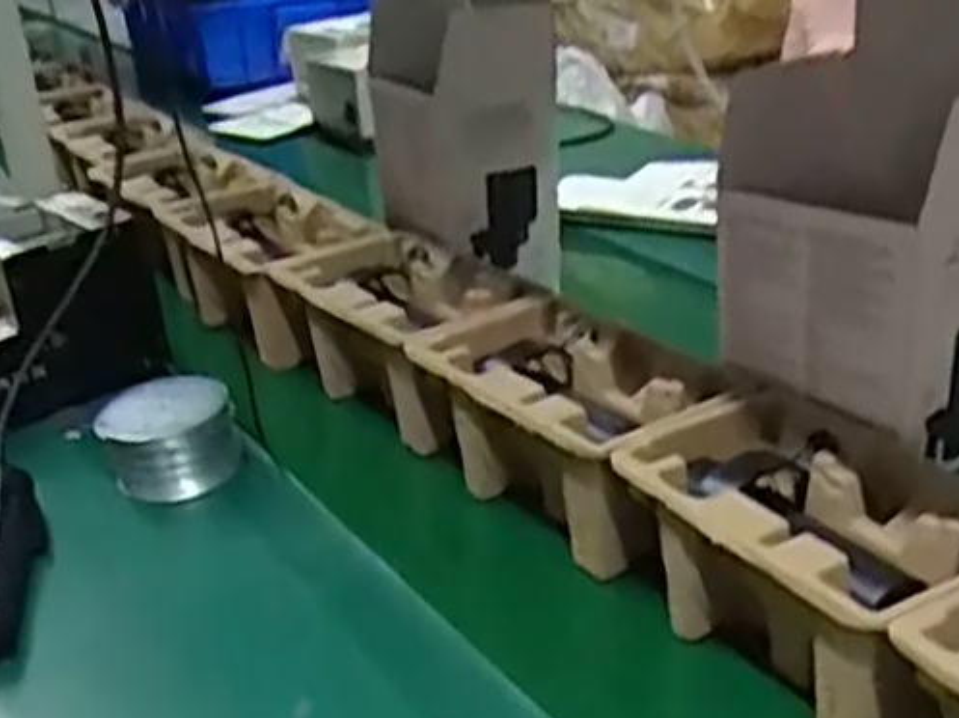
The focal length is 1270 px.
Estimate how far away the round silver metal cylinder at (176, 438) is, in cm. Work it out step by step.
Opposite edges: (95, 436), (241, 437)
Actual span: about 11.2 cm
Span in pixels = sqrt((241 - 95)^2 + (437 - 436)^2) = 146 px
Distance from the camera = focal length * actual span / span in pixels = 1270 * 11.2 / 146 = 97.4 cm
